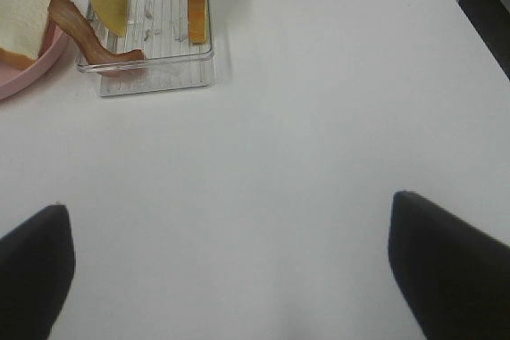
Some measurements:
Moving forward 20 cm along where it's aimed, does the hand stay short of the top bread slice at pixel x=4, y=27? yes
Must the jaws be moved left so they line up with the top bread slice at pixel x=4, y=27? yes
